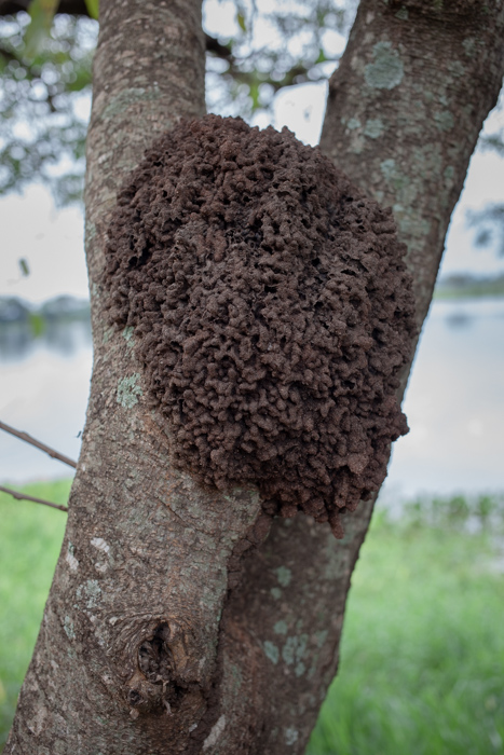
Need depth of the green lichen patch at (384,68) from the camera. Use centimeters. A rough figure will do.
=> Approximately 83 cm.
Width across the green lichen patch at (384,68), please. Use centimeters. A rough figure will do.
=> Approximately 4 cm.
